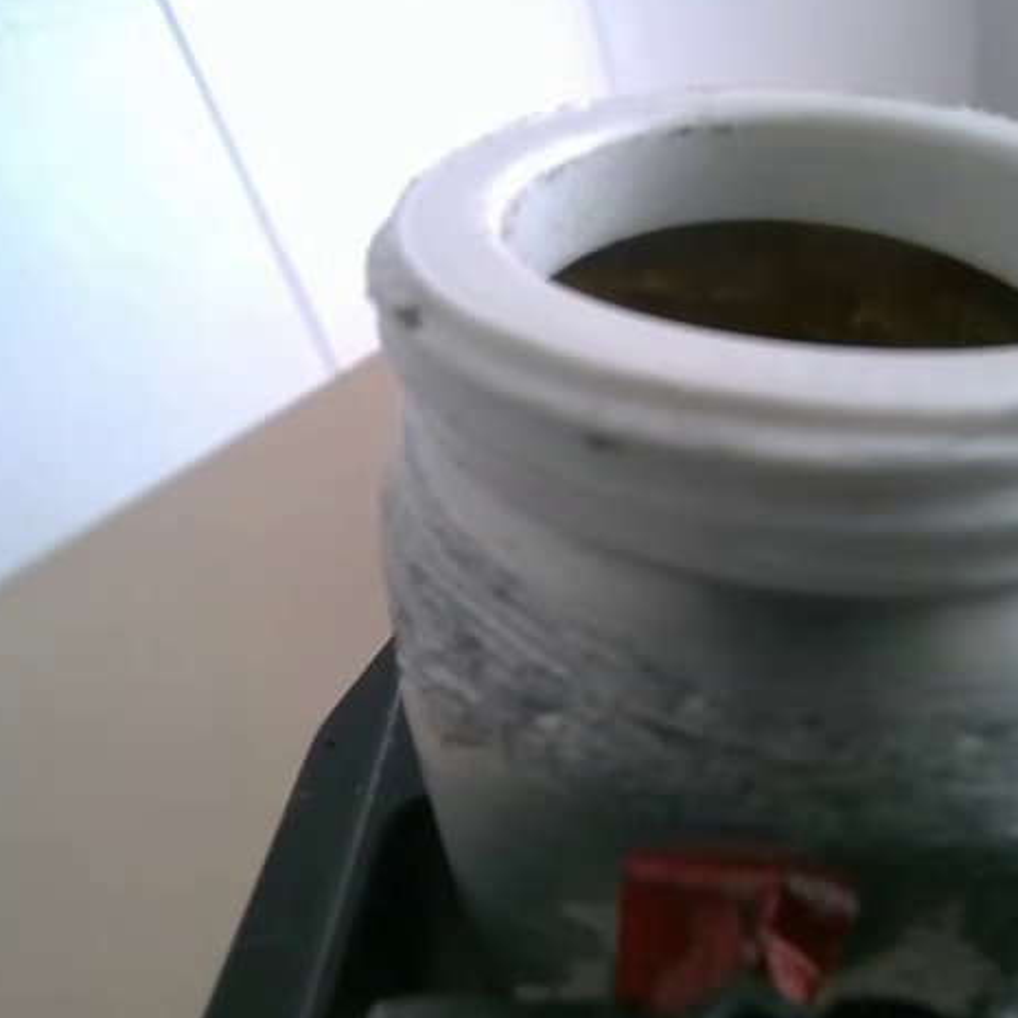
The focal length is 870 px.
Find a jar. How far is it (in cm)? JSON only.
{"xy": [874, 611], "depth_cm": 5.4}
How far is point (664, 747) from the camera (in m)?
0.06
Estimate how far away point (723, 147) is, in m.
0.06
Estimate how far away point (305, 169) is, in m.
0.64
